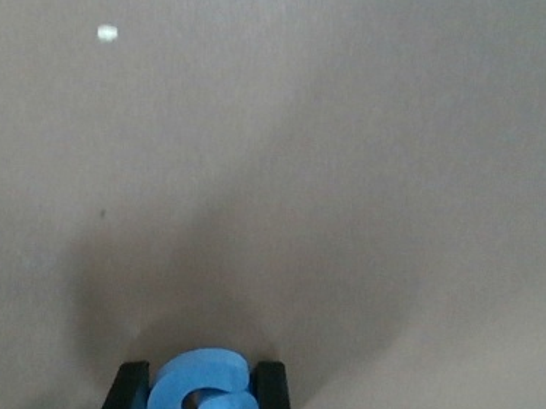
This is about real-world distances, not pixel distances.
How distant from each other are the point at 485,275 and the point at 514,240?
12 millimetres

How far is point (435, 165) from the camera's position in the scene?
0.504 ft

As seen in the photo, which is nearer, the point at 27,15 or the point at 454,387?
the point at 27,15

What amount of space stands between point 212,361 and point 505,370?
8.4 cm

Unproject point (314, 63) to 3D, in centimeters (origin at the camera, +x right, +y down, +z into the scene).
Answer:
(1.1, -3.7, 14.6)

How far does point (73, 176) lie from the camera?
0.147 meters

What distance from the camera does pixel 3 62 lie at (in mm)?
140

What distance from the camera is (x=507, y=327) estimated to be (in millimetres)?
163

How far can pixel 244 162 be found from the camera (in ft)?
0.491

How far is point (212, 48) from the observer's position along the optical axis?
0.144m

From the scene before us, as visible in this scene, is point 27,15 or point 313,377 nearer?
point 27,15

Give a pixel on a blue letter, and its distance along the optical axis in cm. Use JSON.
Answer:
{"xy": [200, 406], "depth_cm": 15.2}

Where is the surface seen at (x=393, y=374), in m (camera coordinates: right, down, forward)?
(0.034, 0.048, 0.163)

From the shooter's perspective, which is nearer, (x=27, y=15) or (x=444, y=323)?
(x=27, y=15)

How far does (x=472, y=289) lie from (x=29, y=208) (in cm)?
12.3

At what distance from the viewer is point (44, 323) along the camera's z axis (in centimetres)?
15.4

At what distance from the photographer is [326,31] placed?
0.145 metres
